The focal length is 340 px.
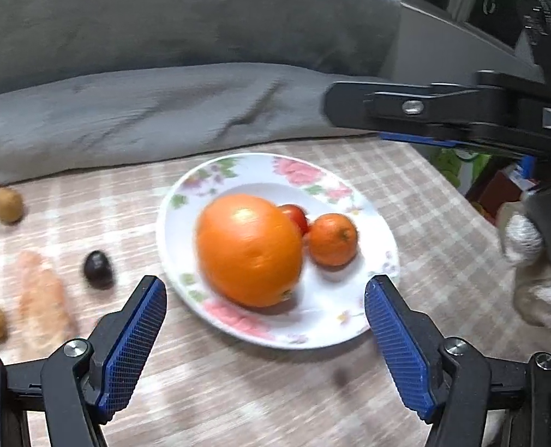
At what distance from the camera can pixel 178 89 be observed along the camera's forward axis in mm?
294

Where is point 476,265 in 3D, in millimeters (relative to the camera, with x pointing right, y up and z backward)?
(215, -49, -313)

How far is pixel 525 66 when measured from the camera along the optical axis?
712 millimetres

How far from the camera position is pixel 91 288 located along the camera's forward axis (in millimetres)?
203

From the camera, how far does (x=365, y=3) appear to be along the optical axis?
1.120ft

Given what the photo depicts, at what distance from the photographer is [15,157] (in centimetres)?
21.8

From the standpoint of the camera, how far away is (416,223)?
13.28 inches

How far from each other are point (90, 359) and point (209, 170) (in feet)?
0.690

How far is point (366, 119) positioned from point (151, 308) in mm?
102

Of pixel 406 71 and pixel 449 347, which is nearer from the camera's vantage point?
pixel 449 347

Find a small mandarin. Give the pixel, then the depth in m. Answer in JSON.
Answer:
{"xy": [331, 240], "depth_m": 0.241}

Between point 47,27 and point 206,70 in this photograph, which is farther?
point 206,70

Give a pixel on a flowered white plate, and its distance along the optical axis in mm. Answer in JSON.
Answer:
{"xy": [379, 230], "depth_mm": 269}

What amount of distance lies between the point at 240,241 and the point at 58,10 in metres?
0.249

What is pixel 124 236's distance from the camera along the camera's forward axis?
23.9 cm

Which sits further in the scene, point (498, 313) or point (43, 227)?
point (498, 313)

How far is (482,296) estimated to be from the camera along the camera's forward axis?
0.929 ft

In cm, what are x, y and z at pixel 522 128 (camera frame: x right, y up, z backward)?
(6.9, 2.4, -7.2)

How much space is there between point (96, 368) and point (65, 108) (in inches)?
10.00

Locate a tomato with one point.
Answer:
[295,214]
